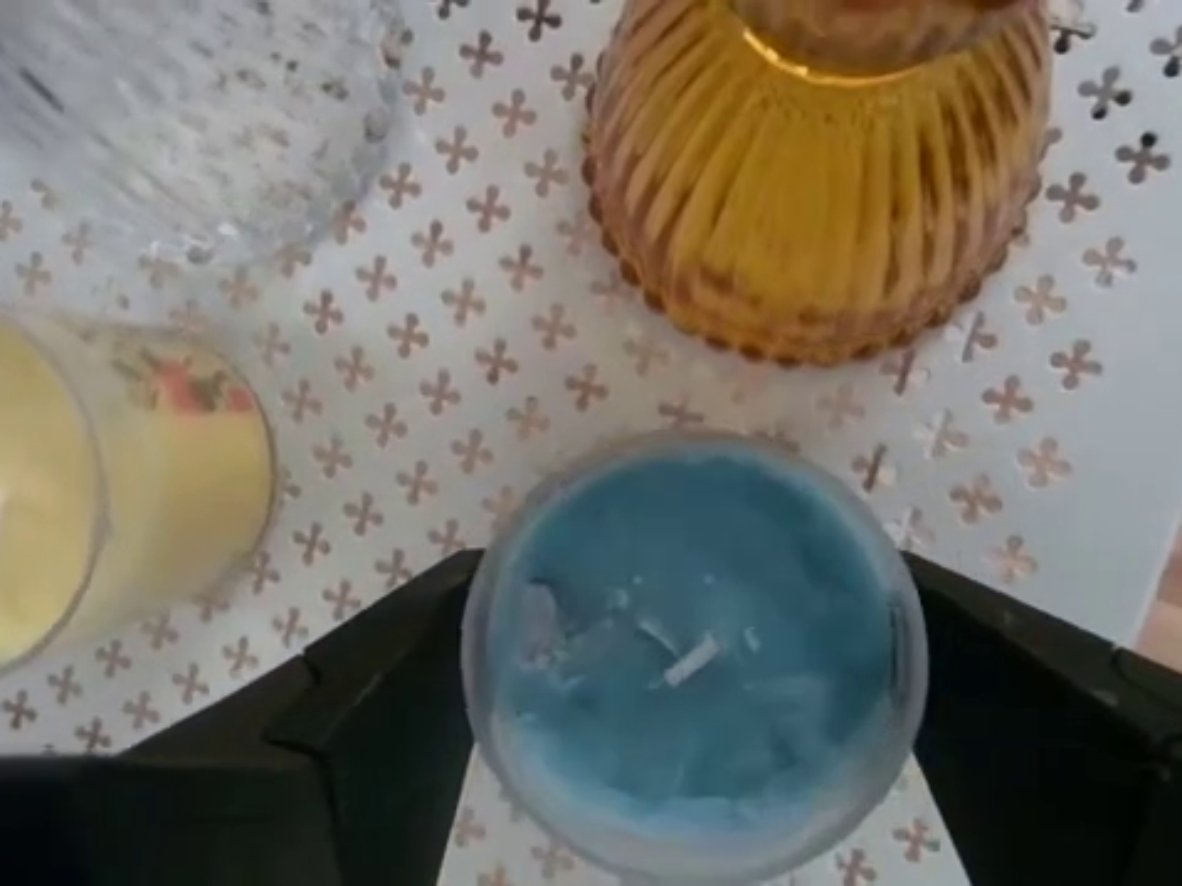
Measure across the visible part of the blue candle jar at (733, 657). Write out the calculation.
Real size ≈ 5.1 cm
Opposite edges: (465, 657), (924, 657)
Apparent size = 924 - 465 = 459 px
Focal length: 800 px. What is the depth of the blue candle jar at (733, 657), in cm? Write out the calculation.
Depth = focal length × real size / apparent size = 800 × 5.1 / 459 = 8.9 cm
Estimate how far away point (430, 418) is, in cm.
13.7
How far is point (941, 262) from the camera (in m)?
0.104
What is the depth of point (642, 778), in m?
0.088
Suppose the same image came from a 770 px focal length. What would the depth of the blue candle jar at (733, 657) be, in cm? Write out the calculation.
Depth = focal length × real size / apparent size = 770 × 5.1 / 459 = 8.6 cm
